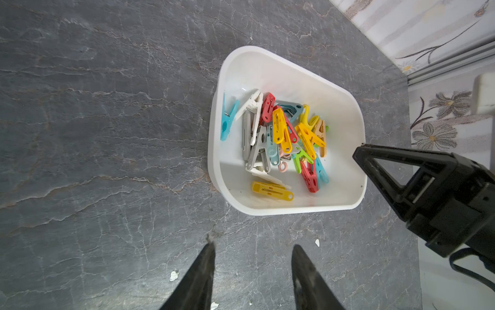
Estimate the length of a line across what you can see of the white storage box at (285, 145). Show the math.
True size ≈ 16.2 cm
Edges: (282, 58), (288, 213)
Apparent size = √((288 - 282)² + (213 - 58)²) = 155 px
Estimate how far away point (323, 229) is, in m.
0.298
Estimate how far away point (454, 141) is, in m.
0.521
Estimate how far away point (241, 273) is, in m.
0.215
